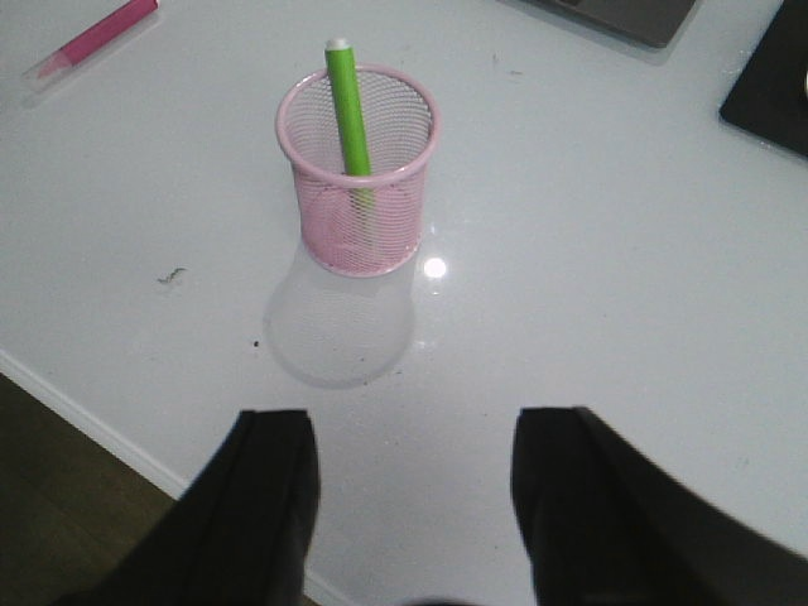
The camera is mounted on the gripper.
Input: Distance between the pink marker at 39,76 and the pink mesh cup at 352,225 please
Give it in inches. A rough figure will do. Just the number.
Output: 12
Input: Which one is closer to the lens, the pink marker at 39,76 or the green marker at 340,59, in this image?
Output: green marker
